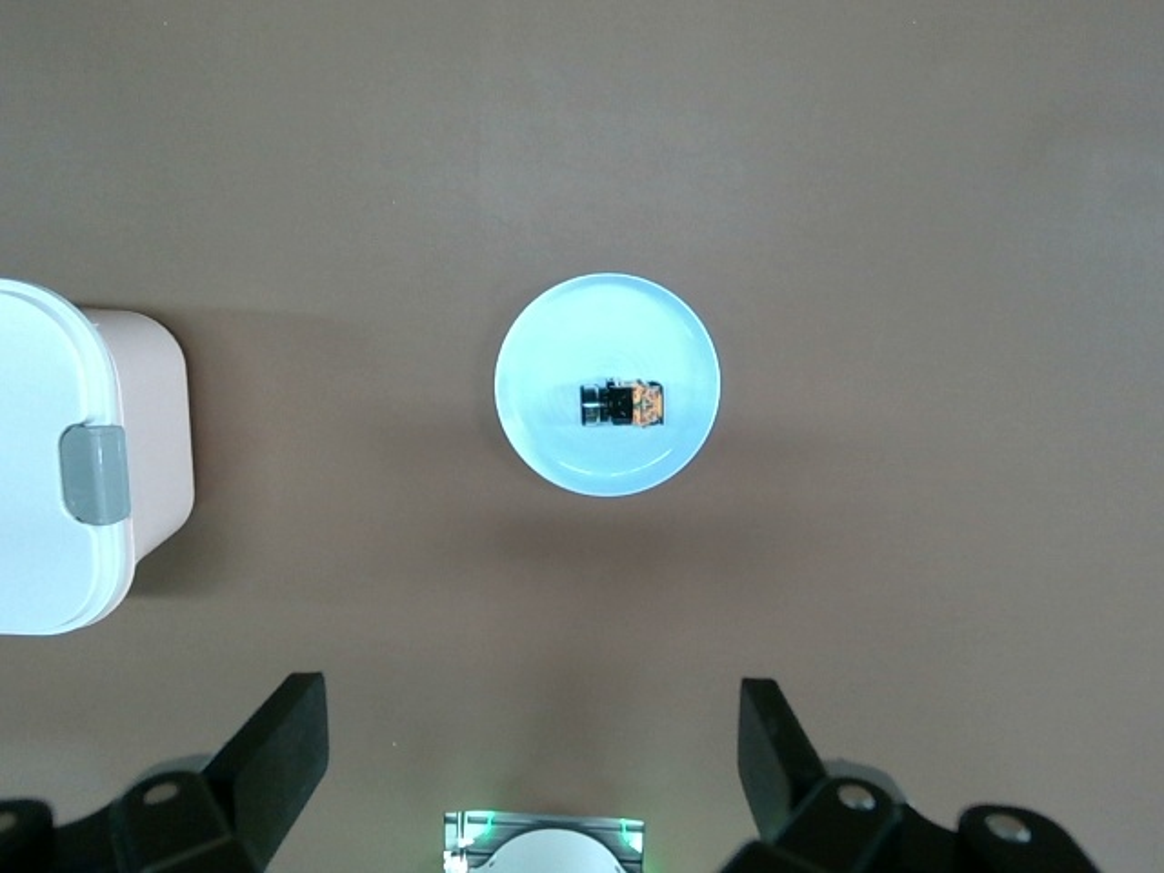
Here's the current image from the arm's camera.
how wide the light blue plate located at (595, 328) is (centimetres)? 18.5 cm.
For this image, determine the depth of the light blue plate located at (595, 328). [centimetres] 58.5 cm.
